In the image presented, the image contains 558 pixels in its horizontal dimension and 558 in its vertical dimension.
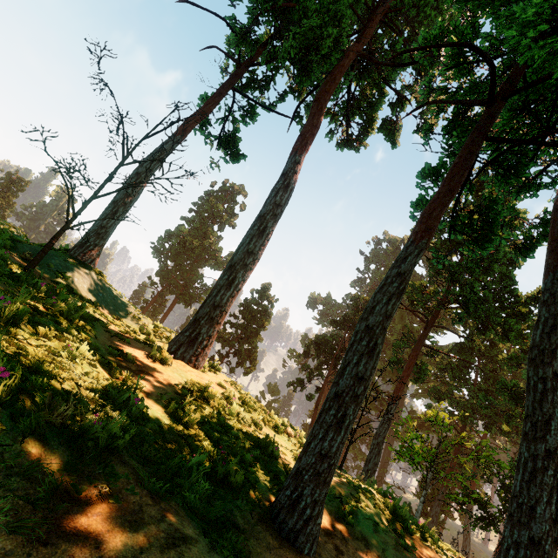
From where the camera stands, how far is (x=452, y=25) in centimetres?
782

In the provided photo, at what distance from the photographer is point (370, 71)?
2086 centimetres

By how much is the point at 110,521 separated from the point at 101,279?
12106mm

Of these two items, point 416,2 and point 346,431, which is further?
point 416,2

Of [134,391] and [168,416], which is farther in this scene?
[168,416]

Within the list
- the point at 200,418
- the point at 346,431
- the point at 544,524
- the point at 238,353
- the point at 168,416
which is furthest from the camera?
the point at 238,353

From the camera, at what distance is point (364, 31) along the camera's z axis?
54.0 feet

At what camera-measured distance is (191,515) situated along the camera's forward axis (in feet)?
9.84

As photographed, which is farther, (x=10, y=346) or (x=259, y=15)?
(x=259, y=15)

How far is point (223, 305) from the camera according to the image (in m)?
10.6

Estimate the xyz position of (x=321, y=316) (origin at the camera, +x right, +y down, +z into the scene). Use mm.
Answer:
(9662, 8666, 63750)

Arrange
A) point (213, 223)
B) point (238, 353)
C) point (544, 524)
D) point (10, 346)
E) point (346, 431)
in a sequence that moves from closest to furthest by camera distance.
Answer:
point (10, 346) → point (346, 431) → point (544, 524) → point (238, 353) → point (213, 223)

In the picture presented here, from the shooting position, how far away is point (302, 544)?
4.24 metres

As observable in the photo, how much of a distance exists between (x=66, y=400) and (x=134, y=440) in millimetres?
1103

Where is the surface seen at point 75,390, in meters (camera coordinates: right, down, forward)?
(-2.76, 1.51, 3.79)

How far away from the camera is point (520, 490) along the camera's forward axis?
8.69 metres

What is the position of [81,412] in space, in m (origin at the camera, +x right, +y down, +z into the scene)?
(-2.23, 1.51, 3.15)

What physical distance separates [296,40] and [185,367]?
1624 cm

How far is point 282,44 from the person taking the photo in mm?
15062

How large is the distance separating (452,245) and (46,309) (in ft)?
101

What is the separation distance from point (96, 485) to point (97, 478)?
10 cm

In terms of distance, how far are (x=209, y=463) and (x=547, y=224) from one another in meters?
21.0

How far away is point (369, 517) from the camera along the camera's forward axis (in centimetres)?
684
